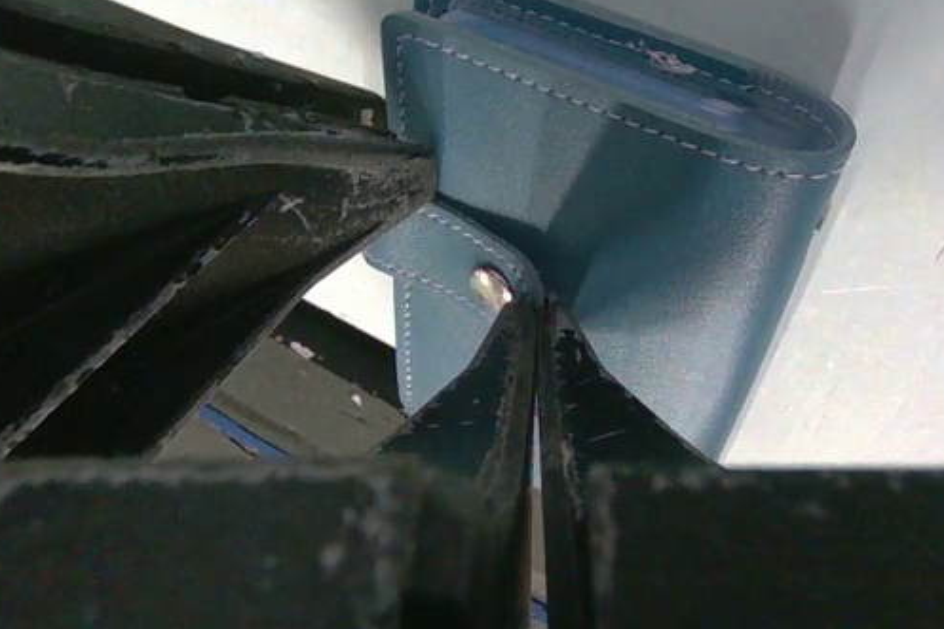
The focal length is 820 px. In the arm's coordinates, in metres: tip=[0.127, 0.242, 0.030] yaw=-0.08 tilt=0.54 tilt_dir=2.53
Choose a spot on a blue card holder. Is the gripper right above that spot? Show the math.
Blue card holder: at (642, 162)
Spot straight below the gripper: (579, 262)
Offset right in the image ~ 0.018 m
Offset up in the image ~ 0.039 m
Image right, in the arm's axes = (cos(yaw), sin(yaw)) = (cos(-0.08), sin(-0.08)) = (0.997, -0.080)
Image up, in the arm's axes = (-sin(yaw), cos(yaw)) = (0.080, 0.997)
Move = offset right * image right + offset up * image up = 0.018 * (0.997, -0.080) + 0.039 * (0.080, 0.997) = (0.021, 0.037) m
Target = tip + move = (0.127, 0.242) + (0.021, 0.037) = (0.148, 0.279) m
Length of the move = sqrt(0.021**2 + 0.037**2) = 0.043 m
Lined up (within 0.02 m)? 0.043 >= 0.02, so no
